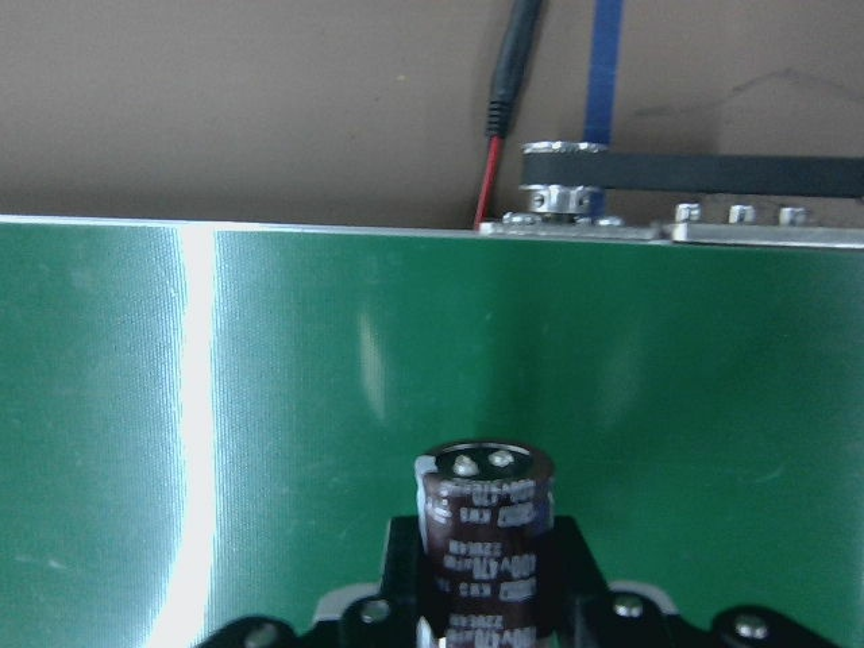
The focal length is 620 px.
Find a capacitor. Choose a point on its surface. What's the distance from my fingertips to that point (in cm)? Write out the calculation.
Where the fingertips would meet: at (482, 554), depth ≈ 16.0 cm
Capacitor: at (483, 492), depth ≈ 12.5 cm
Forward = object depth - fingertip depth = 12.5 - 16.0 = -3.5 cm
Right of the fingertips ≈ -0.2 cm
Down from the fingertips ≈ -2.6 cm
Straight-line distance = √(forward² + right² + down²) = √((-3.5)² + (-0.2)² + (-2.6)²) = 4.4 cm
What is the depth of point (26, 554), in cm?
22.3
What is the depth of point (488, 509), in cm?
12.5
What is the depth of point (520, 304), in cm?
19.9
